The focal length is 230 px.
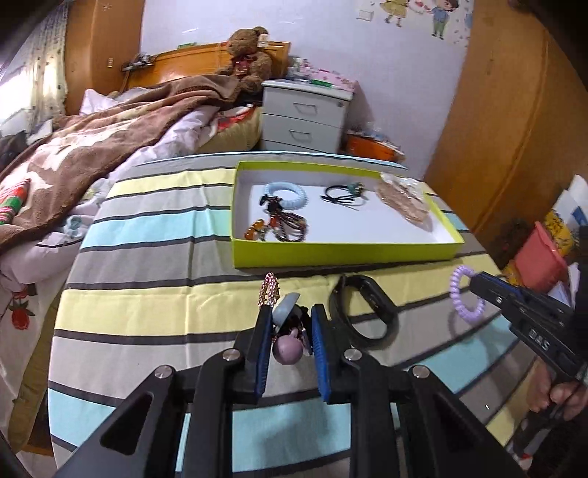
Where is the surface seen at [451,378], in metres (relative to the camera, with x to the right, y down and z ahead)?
(0.146, 0.114, 0.143)

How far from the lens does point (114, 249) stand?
18.7 cm

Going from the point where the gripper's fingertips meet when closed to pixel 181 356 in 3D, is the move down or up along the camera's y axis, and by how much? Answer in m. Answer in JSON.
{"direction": "down", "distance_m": 0.039}

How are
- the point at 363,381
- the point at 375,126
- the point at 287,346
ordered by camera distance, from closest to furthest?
the point at 363,381
the point at 287,346
the point at 375,126

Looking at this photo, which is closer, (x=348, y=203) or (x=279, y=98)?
(x=348, y=203)

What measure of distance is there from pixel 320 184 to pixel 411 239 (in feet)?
0.476

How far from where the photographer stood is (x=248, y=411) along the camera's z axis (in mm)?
119

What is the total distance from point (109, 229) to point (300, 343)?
25.1 centimetres

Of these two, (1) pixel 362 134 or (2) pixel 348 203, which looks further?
(1) pixel 362 134

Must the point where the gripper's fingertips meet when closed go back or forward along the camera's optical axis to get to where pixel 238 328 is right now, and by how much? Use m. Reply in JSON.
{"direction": "forward", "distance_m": 0.029}

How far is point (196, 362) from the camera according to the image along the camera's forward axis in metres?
0.135

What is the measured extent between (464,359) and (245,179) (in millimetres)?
333

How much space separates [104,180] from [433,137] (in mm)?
1640

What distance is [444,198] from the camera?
37.46 inches

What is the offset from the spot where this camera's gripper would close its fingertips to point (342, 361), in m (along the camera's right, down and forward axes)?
(0.019, 0.005, -0.056)

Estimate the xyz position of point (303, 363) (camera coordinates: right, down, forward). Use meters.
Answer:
(0.009, 0.079, 0.149)

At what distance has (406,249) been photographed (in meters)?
0.210

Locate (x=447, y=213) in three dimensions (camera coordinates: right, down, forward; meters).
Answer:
(0.284, -0.072, 0.336)

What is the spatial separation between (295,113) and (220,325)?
3.290ft

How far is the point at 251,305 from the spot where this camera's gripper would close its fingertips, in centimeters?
5.4

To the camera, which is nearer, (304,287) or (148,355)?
(148,355)

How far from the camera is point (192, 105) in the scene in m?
0.639

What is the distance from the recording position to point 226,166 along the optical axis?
0.321 meters

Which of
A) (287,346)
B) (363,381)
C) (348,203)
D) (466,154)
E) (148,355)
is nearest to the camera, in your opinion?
(363,381)

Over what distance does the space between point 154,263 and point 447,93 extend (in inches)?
64.02

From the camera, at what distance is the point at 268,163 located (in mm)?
279

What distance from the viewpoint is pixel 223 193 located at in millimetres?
270
